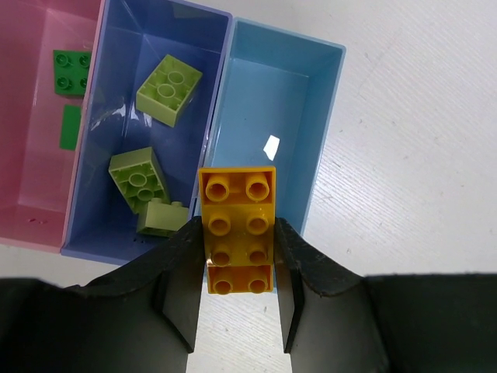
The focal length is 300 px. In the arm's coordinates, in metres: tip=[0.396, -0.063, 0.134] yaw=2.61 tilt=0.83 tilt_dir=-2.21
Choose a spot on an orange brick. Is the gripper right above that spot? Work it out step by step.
Orange brick: pixel (237, 224)
Where the gripper would land: (238, 223)
Gap right in the image ≈ -0.002 m
Gap up in the image ≈ 0.002 m
Image right, in the arm's axes = (cos(yaw), sin(yaw)) = (cos(2.61), sin(2.61)) = (-0.862, 0.507)
Image up, in the arm's axes = (-sin(yaw), cos(yaw)) = (-0.507, -0.862)
Move = gap right × image right + gap up × image up = -0.002 × (-0.862, 0.507) + 0.002 × (-0.507, -0.862) = (0.001, -0.003) m
Goal = tip + move = (0.396, -0.063) + (0.001, -0.003) = (0.397, -0.066) m
Distance to move = √(0.001² + (-0.003)²) = 0.003 m
Lined up (within 0.02 m)? 0.003 < 0.02, so yes
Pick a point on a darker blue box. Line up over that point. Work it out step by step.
Darker blue box: pixel (185, 132)
Where the gripper would land: (238, 223)
Gap right in the image ≈ -0.034 m
Gap up in the image ≈ 0.059 m
Image right, in the arm's axes = (cos(yaw), sin(yaw)) = (cos(2.61), sin(2.61)) = (-0.862, 0.507)
Image up, in the arm's axes = (-sin(yaw), cos(yaw)) = (-0.507, -0.862)
Move = gap right × image right + gap up × image up = -0.034 × (-0.862, 0.507) + 0.059 × (-0.507, -0.862) = (-0.001, -0.068) m
Goal = tip + move = (0.396, -0.063) + (-0.001, -0.068) = (0.395, -0.131) m
Distance to move = √((-0.001)² + (-0.068)²) = 0.068 m
Lined up already (within 0.02 m)? 0.068 ≥ 0.02, so no
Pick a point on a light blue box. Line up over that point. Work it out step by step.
Light blue box: pixel (267, 102)
Where the gripper would land: (238, 223)
Gap right in the image ≈ 0.034 m
Gap up in the image ≈ 0.085 m
Image right, in the arm's axes = (cos(yaw), sin(yaw)) = (cos(2.61), sin(2.61)) = (-0.862, 0.507)
Image up, in the arm's axes = (-sin(yaw), cos(yaw)) = (-0.507, -0.862)
Move = gap right × image right + gap up × image up = 0.034 × (-0.862, 0.507) + 0.085 × (-0.507, -0.862) = (-0.072, -0.056) m
Goal = tip + move = (0.396, -0.063) + (-0.072, -0.056) = (0.324, -0.119) m
Distance to move = √((-0.072)² + (-0.056)²) = 0.091 m
Lined up already (within 0.02 m)? 0.091 ≥ 0.02, so no
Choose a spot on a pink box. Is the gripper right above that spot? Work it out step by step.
Pink box: pixel (39, 179)
Where the gripper would land: (238, 223)
Gap right in the image ≈ -0.155 m
Gap up in the image ≈ 0.021 m
Image right, in the arm's axes = (cos(yaw), sin(yaw)) = (cos(2.61), sin(2.61)) = (-0.862, 0.507)
Image up, in the arm's axes = (-sin(yaw), cos(yaw)) = (-0.507, -0.862)
Move = gap right × image right + gap up × image up = -0.155 × (-0.862, 0.507) + 0.021 × (-0.507, -0.862) = (0.123, -0.097) m
Goal = tip + move = (0.396, -0.063) + (0.123, -0.097) = (0.519, -0.160) m
Distance to move = √(0.123² + (-0.097)²) = 0.157 m
Lined up (within 0.02 m)? 0.157 ≥ 0.02, so no
